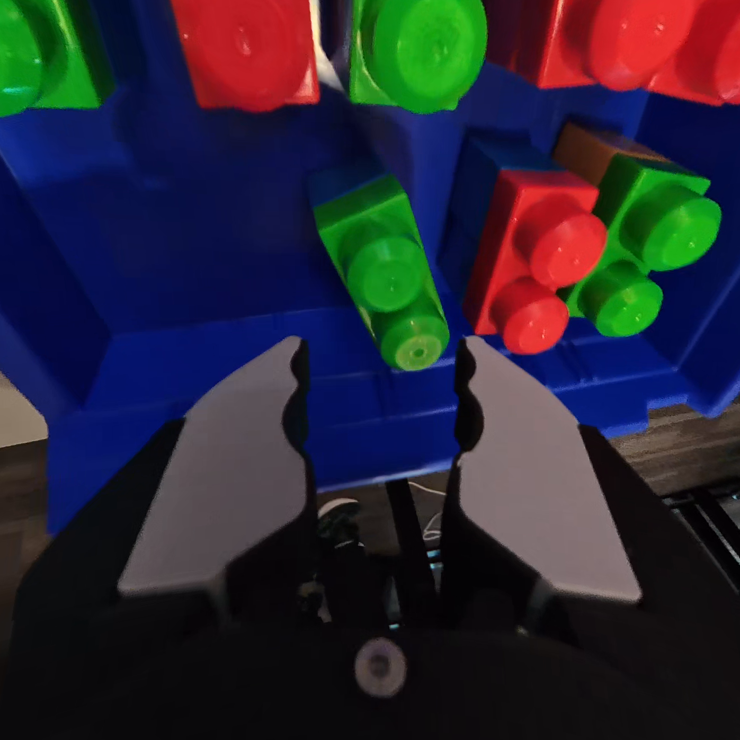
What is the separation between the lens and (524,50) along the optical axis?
12.5 centimetres

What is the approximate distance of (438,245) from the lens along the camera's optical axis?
21.3 cm

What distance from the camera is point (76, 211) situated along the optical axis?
179 millimetres

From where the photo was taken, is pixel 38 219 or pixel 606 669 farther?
pixel 38 219

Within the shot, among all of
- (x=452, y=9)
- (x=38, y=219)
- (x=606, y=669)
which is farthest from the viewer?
(x=38, y=219)

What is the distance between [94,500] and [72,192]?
6.00 inches

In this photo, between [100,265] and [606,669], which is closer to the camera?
[606,669]

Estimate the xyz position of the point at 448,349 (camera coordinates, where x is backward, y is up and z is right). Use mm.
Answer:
(-209, 10, 39)

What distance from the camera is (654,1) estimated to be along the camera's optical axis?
0.095 meters

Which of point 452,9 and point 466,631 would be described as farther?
point 452,9

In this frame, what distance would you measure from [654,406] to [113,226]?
250 mm

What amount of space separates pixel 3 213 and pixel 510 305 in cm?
19.0

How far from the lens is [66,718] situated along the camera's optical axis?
0.160ft

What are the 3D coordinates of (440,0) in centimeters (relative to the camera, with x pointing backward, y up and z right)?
(-9.0, 7.8, 1.5)

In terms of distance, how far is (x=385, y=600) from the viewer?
1.834 meters

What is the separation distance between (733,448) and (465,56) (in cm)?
285.3

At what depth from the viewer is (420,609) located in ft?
4.222

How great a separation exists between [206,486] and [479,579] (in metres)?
0.050

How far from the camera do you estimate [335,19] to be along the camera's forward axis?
0.143m

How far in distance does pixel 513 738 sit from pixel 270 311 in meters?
0.209

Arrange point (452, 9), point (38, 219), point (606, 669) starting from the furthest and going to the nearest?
point (38, 219) → point (452, 9) → point (606, 669)

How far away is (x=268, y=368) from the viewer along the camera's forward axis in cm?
10.9

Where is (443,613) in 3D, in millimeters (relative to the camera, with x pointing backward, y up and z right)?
(-1264, -729, 221)
